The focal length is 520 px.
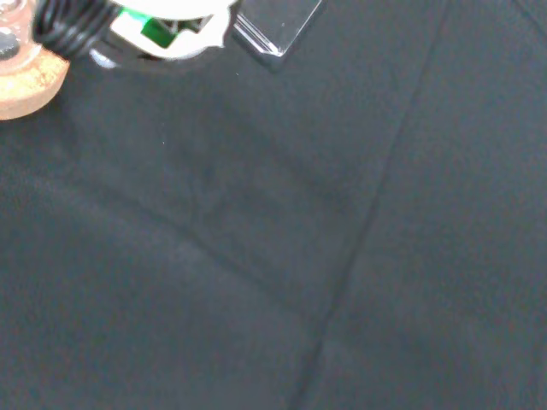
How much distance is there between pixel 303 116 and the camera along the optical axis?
1.248 ft

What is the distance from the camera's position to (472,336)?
16.74 inches

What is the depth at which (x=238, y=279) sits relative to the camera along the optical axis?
1.079 ft

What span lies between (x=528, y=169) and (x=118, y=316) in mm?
407

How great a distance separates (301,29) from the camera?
1.295ft

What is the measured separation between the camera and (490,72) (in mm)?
506

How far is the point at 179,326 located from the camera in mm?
304

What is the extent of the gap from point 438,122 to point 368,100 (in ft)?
0.255

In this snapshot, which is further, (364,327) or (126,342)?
(364,327)

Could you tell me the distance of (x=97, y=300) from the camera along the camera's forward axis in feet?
0.933

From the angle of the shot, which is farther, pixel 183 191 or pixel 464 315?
pixel 464 315

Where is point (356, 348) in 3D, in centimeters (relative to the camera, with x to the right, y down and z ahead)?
(5.6, 10.0, 36.5)

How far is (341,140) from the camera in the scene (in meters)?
0.395

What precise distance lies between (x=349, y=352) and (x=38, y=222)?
0.216 meters

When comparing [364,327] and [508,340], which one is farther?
[508,340]

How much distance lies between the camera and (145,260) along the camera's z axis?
0.301 metres

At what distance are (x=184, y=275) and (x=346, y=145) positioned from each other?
0.163 m

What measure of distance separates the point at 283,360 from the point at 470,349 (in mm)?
175

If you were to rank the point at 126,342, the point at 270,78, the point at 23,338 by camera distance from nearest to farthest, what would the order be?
the point at 23,338 → the point at 126,342 → the point at 270,78

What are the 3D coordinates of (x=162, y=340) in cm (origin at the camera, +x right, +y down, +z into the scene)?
(-6.4, 7.7, 29.8)

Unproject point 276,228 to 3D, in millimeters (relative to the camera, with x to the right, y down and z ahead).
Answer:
(0, 15, 350)

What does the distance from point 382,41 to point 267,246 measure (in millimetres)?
211

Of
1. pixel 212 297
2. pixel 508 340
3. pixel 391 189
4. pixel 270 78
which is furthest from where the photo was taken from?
pixel 508 340
